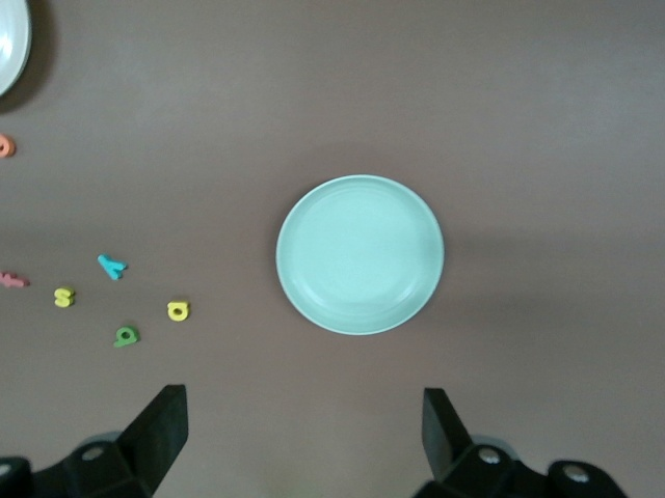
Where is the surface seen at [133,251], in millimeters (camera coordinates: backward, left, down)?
(-505, 255, 1)

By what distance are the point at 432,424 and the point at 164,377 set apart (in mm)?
508

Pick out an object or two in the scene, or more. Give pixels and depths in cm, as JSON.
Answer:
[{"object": "green plate", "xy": [361, 254], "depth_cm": 50.0}]

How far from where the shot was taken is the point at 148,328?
1.742ft

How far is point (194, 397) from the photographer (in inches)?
21.93

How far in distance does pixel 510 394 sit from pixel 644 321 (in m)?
0.199

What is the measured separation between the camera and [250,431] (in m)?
0.570

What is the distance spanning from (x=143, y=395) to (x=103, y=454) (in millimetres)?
517

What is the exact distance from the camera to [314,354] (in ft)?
1.769

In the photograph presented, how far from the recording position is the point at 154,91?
1.508ft

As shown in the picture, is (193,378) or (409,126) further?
(193,378)

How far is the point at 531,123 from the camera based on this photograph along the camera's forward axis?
466 millimetres

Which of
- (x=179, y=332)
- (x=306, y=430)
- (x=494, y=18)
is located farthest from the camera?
(x=306, y=430)

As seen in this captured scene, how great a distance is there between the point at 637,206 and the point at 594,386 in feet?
0.815

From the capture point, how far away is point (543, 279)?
0.512 m

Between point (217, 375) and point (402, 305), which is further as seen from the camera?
point (217, 375)

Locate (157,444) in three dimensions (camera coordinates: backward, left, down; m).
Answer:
(-0.125, 0.056, 0.061)

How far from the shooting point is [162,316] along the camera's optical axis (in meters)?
0.527
